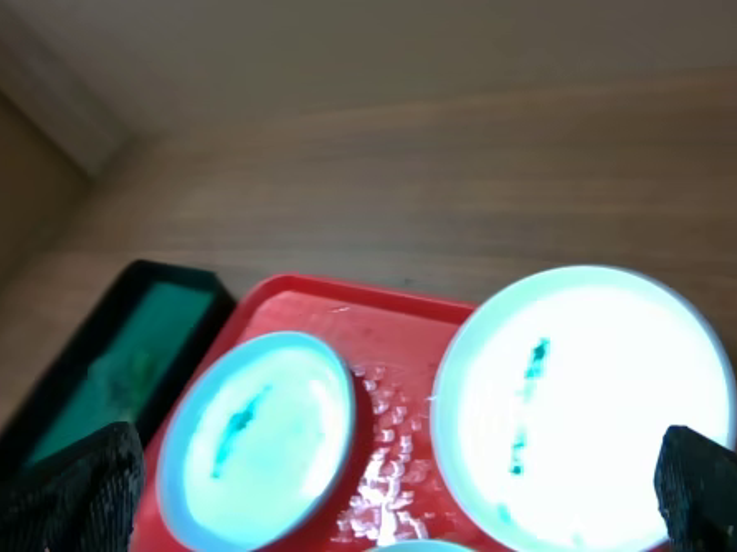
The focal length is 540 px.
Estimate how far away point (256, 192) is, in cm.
70.0
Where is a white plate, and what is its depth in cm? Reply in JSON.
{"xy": [587, 361], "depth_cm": 35.8}
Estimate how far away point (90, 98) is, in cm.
96.0
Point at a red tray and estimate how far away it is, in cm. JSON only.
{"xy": [389, 329], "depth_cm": 46.5}
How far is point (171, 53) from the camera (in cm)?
78.1
